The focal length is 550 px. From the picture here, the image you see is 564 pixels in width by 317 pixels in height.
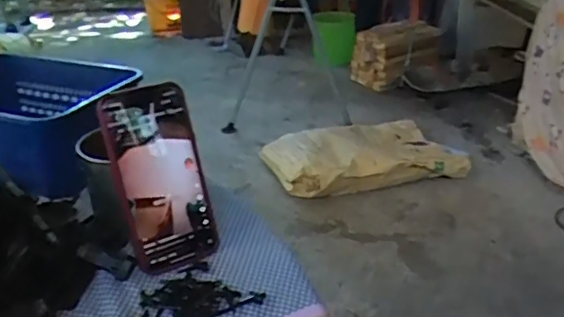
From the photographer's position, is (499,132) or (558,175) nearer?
(558,175)

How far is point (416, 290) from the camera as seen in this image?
1669mm

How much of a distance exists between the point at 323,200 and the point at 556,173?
3.213 ft

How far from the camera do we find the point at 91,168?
50.9cm

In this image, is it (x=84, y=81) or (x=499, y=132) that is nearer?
(x=84, y=81)

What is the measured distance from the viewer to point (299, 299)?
46.0cm

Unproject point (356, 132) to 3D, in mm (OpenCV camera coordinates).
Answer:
(323, -114, 2384)

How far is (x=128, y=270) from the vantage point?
46.6 cm

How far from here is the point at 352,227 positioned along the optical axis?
208.3cm

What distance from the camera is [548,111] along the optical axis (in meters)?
2.24

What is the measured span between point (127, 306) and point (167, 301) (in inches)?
1.28

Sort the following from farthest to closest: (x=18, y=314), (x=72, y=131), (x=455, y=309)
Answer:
(x=455, y=309)
(x=72, y=131)
(x=18, y=314)

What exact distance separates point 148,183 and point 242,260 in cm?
11.0

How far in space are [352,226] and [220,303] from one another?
167.8 centimetres

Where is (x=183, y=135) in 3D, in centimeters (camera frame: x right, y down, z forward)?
(-8.9, -2.1, 49.4)

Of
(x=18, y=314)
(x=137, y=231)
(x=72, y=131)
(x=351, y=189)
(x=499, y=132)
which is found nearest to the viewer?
(x=18, y=314)

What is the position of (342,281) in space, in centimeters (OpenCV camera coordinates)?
(18.9, 38.3, 170.4)

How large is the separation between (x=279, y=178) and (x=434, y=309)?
811mm

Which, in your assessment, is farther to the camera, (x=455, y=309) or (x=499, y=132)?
(x=499, y=132)

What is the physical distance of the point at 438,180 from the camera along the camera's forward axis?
2287mm

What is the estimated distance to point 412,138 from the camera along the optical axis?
8.179 ft

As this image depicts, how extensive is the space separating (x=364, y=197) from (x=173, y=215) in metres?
1.71

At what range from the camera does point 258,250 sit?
514 millimetres
